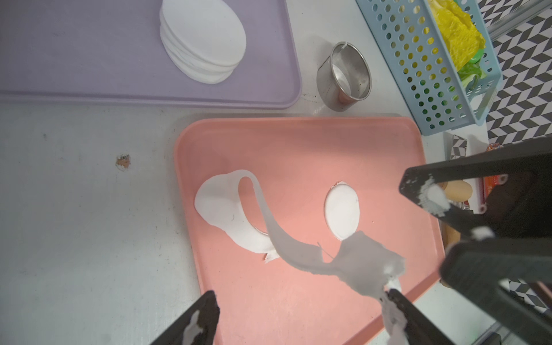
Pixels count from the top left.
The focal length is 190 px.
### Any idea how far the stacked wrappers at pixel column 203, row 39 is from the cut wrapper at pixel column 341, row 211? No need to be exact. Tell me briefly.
Somewhere around 24 centimetres.

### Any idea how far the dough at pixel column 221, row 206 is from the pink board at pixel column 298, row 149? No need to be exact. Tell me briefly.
Somewhere around 12 centimetres.

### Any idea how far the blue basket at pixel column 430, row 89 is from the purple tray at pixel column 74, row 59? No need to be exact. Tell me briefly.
Somewhere around 45 centimetres.

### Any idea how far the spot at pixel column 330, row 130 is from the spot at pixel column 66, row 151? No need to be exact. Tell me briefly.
Somewhere around 27 centimetres.

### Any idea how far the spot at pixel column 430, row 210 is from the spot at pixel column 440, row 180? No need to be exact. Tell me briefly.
Somewhere around 2 centimetres.

